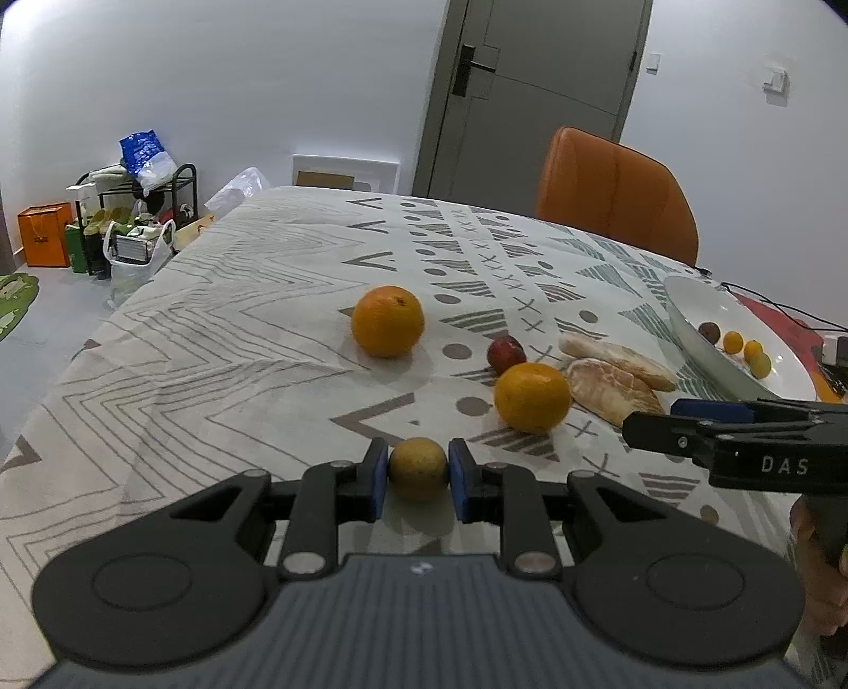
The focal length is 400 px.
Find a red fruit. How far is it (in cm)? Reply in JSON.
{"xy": [505, 353], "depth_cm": 22.3}
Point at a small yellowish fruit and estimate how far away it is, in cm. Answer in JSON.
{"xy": [418, 467], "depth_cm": 13.2}
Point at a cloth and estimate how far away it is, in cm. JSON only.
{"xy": [211, 329], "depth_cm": 21.5}
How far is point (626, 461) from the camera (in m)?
0.192
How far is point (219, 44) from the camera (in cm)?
110.2
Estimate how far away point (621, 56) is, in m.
1.219
